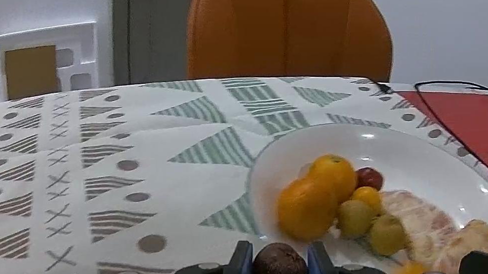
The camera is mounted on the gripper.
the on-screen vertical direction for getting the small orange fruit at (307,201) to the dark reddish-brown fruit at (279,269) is down
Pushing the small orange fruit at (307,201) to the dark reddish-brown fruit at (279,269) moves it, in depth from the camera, closer
